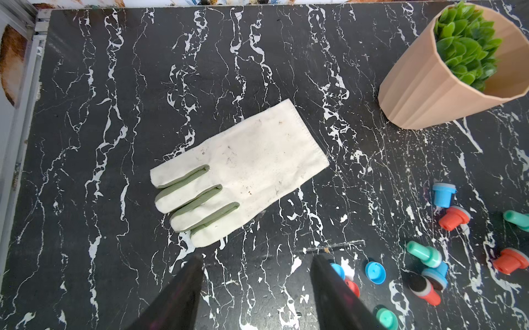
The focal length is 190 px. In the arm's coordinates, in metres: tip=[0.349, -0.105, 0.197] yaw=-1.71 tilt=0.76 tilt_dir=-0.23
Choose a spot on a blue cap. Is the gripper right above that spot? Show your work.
Blue cap: pixel (375, 272)
Going straight down, the gripper lands at: (247, 235)
Offset right in the picture ≈ 0.188 m
Offset up in the picture ≈ -0.049 m
Picture right, in the arm's axes = (cos(yaw), sin(yaw)) = (cos(-1.71), sin(-1.71)) = (-0.139, -0.990)
Picture up, in the arm's axes = (-sin(yaw), cos(yaw)) = (0.990, -0.139)
Move = offset right × picture right + offset up × picture up = 0.188 × (-0.139, -0.990) + (-0.049) × (0.990, -0.139) = (-0.075, -0.179) m
Target = tip + move = (0.349, -0.105) + (-0.075, -0.179) = (0.274, -0.284) m
Distance to move = √((-0.075)² + (-0.179)²) = 0.194 m
Lined up (within 0.02 m)? 0.194 ≥ 0.02, so no
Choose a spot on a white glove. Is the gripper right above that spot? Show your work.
White glove: pixel (224, 180)
Going straight down, the gripper lands at: (247, 235)
Offset right in the picture ≈ -0.036 m
Offset up in the picture ≈ 0.074 m
Picture right, in the arm's axes = (cos(yaw), sin(yaw)) = (cos(-1.71), sin(-1.71)) = (-0.139, -0.990)
Picture up, in the arm's axes = (-sin(yaw), cos(yaw)) = (0.990, -0.139)
Move = offset right × picture right + offset up × picture up = -0.036 × (-0.139, -0.990) + 0.074 × (0.990, -0.139) = (0.078, 0.025) m
Target = tip + move = (0.349, -0.105) + (0.078, 0.025) = (0.427, -0.080) m
Distance to move = √(0.078² + 0.025²) = 0.082 m
Lined up (within 0.02 m)? 0.082 ≥ 0.02, so no
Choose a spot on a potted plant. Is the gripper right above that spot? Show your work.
Potted plant: pixel (432, 92)
Going straight down, the gripper lands at: (247, 235)
Offset right in the picture ≈ 0.236 m
Offset up in the picture ≈ 0.169 m
Picture right, in the arm's axes = (cos(yaw), sin(yaw)) = (cos(-1.71), sin(-1.71)) = (-0.139, -0.990)
Picture up, in the arm's axes = (-sin(yaw), cos(yaw)) = (0.990, -0.139)
Move = offset right × picture right + offset up × picture up = 0.236 × (-0.139, -0.990) + 0.169 × (0.990, -0.139) = (0.135, -0.257) m
Target = tip + move = (0.349, -0.105) + (0.135, -0.257) = (0.484, -0.362) m
Distance to move = √(0.135² + (-0.257)²) = 0.290 m
Lined up (within 0.02 m)? 0.290 ≥ 0.02, so no
